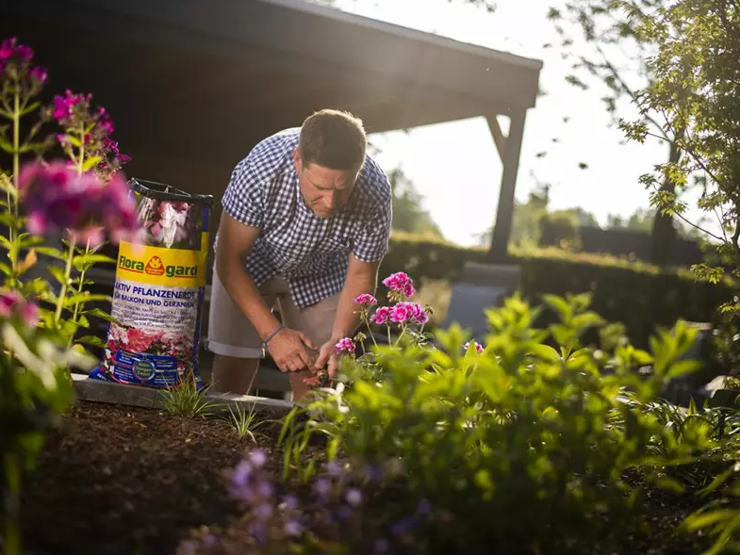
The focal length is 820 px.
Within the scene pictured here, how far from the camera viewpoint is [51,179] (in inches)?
55.8

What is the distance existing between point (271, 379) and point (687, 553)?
14.1ft

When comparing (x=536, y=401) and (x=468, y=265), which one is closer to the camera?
(x=536, y=401)

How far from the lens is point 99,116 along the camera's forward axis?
87.6 inches

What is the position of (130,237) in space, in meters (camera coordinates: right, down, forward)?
(-0.69, -0.11, 2.35)

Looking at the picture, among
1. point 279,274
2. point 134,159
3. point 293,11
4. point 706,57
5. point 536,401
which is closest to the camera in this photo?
point 536,401

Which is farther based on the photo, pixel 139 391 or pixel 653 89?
pixel 653 89

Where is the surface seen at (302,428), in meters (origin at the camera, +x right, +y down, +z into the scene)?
(-0.22, 0.48, 2.59)

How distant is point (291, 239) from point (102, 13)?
435 centimetres

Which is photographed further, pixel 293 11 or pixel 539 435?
pixel 293 11

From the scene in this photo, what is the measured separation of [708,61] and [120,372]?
255 cm

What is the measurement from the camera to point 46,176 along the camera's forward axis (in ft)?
4.64

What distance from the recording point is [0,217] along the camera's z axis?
1.84 meters

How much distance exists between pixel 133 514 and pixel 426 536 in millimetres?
593

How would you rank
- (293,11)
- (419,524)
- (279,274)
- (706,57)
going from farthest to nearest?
(293,11) → (279,274) → (706,57) → (419,524)

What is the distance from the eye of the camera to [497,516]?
60.1 inches

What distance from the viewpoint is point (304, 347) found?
3263mm

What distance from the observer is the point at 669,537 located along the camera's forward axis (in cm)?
202

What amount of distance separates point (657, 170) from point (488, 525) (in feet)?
7.06

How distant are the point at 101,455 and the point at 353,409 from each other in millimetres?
630

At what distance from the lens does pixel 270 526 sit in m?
1.65

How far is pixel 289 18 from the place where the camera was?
7.14m

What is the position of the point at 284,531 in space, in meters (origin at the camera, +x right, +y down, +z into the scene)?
(-0.17, 0.50, 1.61)
